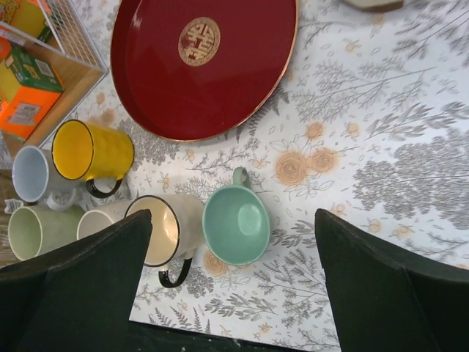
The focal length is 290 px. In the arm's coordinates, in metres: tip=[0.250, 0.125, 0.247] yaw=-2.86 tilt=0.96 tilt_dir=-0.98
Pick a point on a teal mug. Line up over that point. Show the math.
Teal mug: at (235, 218)
Where the gripper would land: (310, 198)
Error right in the image ≈ -0.102 m
Error up in the image ≈ -0.029 m
Image right, in the arm's axes = (cos(yaw), sin(yaw)) = (cos(-2.86), sin(-2.86)) = (-0.961, -0.278)
Image up, in the arm's axes = (-sin(yaw), cos(yaw)) = (0.278, -0.961)
Move = error right * image right + error up * image up = -0.102 * (-0.961, -0.278) + (-0.029) * (0.278, -0.961) = (0.090, 0.056) m
Goal = tip + move = (0.250, 0.125) + (0.090, 0.056) = (0.340, 0.181) m
Length of the move = sqrt(0.090^2 + 0.056^2) = 0.106 m
Lined up already (within 0.02 m)? 0.106 >= 0.02, so no
